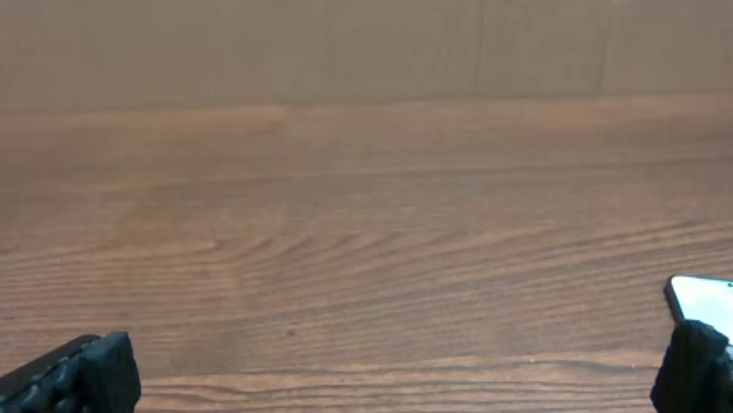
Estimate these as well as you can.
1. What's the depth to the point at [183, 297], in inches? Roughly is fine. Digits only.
14
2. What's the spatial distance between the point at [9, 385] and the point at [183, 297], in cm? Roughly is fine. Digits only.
29
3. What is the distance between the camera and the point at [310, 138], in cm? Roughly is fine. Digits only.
54
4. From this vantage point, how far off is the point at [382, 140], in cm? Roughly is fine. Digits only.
54
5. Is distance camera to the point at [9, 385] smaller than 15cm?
Yep
